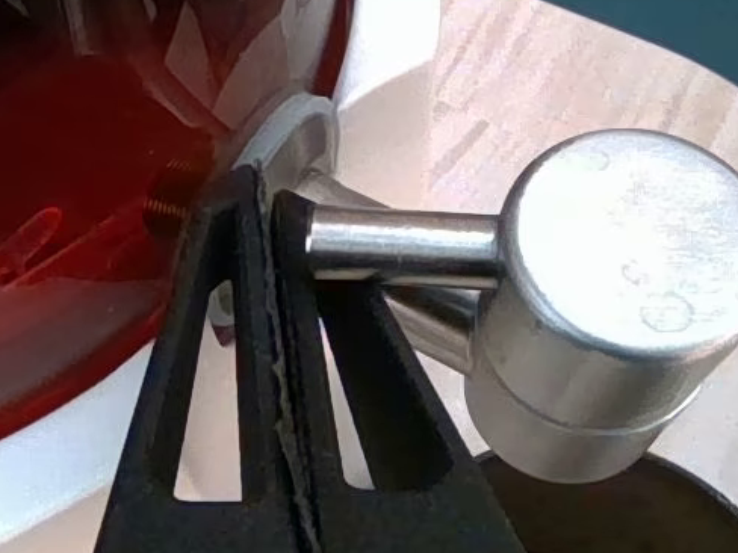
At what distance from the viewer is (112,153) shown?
0.11 m

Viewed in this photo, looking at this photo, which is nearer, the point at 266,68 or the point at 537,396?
the point at 537,396

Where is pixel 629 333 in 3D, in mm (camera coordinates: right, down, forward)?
(22, 5, 91)

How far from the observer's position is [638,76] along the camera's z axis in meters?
0.43

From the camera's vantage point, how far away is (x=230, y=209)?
0.390 feet

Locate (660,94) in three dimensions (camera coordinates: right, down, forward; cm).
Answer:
(11.3, -7.3, 42.3)

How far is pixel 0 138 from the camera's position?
0.327ft

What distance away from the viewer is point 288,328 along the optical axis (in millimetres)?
101

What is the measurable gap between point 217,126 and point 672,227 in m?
0.06

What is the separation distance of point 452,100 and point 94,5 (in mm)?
336

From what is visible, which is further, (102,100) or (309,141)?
(309,141)

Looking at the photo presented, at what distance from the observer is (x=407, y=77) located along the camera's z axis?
14.6 cm

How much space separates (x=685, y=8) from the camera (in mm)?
839

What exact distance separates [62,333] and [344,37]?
0.06 meters

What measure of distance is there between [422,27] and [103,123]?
0.06 m

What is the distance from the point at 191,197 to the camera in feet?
0.41

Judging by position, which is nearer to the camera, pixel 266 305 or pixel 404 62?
pixel 266 305

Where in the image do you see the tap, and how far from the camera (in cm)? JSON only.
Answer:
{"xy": [620, 290], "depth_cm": 9.3}
